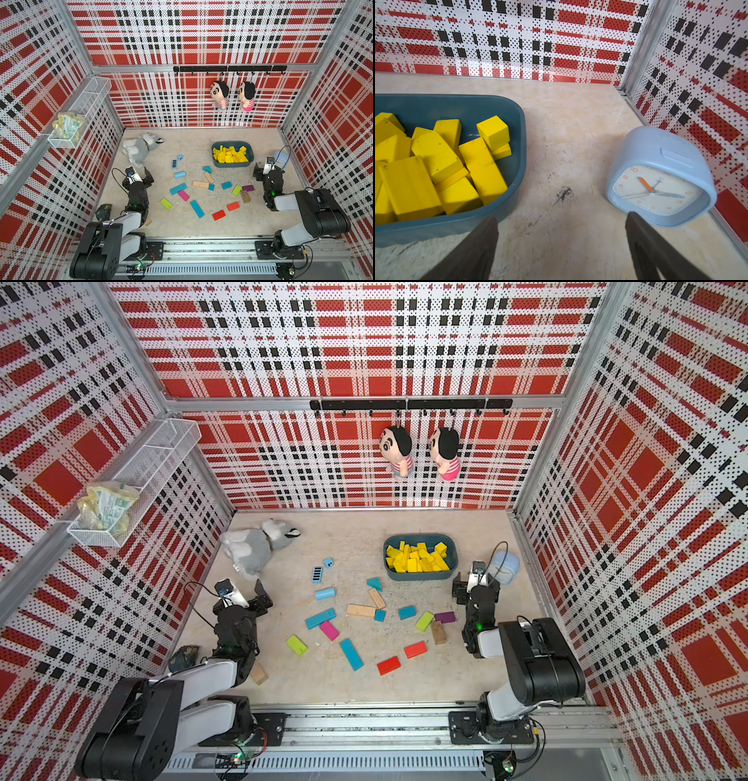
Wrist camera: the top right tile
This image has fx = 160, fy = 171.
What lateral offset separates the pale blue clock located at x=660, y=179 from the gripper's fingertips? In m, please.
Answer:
0.103 m right, more or less.
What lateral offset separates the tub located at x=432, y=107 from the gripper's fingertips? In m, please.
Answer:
0.176 m left, more or less.
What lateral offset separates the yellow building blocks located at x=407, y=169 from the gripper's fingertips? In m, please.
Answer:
0.149 m left, more or less.
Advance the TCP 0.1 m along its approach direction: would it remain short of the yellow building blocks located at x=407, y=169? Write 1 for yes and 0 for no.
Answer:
0
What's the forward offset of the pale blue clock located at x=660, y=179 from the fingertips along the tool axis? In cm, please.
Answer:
Approximately 6.7 cm.
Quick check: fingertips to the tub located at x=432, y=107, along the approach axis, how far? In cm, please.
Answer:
14.4 cm along the approach axis.
